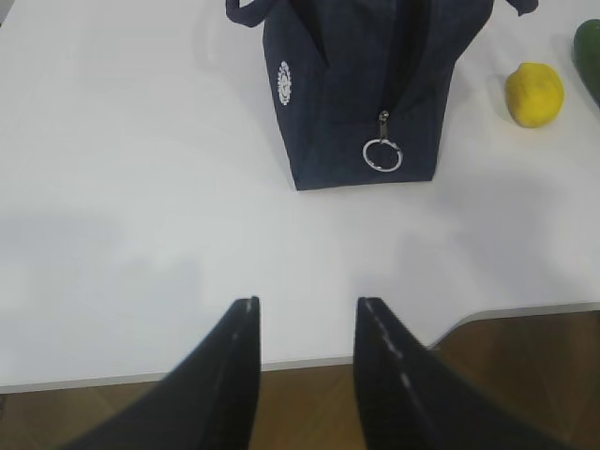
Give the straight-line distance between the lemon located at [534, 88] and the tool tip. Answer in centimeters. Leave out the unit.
40.6
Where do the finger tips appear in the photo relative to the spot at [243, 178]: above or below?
below
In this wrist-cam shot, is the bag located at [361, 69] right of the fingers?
yes
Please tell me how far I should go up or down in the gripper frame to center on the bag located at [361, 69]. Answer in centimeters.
up 5.2
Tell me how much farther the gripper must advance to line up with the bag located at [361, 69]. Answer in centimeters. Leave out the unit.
22.2
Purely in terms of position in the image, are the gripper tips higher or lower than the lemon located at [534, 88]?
lower
